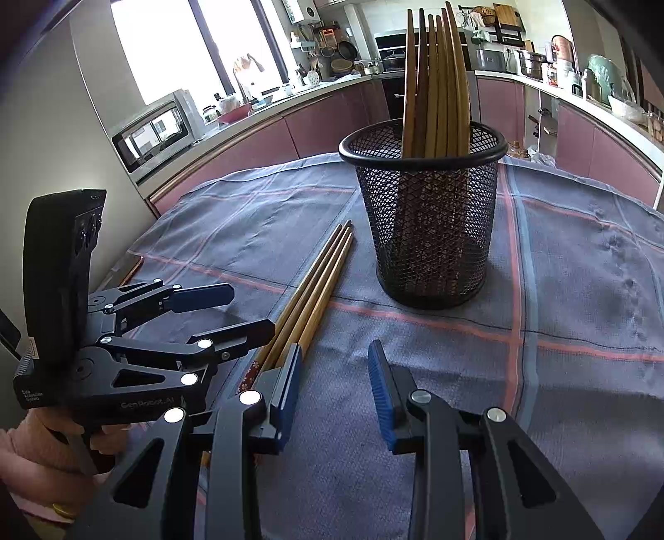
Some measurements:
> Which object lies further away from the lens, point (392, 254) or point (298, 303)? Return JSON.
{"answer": "point (298, 303)"}
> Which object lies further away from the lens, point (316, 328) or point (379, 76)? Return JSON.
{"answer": "point (379, 76)"}
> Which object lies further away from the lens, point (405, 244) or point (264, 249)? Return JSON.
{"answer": "point (264, 249)"}
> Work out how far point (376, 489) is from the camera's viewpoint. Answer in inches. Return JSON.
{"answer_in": 3.6}
